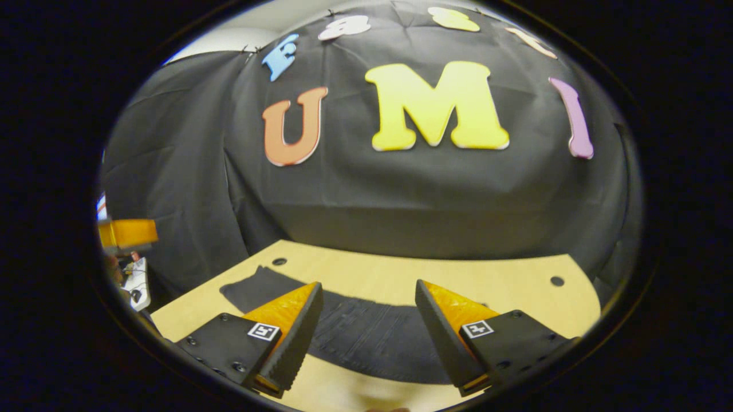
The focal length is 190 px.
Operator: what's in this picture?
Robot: A fisheye shot shows two black and orange gripper fingers with square markers above a light wood table with a dark cloth-like piece on it, and a black curtain behind with big colorful letters including a yellow M.
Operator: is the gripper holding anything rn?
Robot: No, the fingers are open with nothing held between them.
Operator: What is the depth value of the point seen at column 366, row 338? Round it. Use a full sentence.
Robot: The camera depth at the point seen at column 366, row 338 is 27cm.
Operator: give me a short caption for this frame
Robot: Fisheye view of an open gripper over a wooden table, facing colorful letters on a black cloth backdrop.
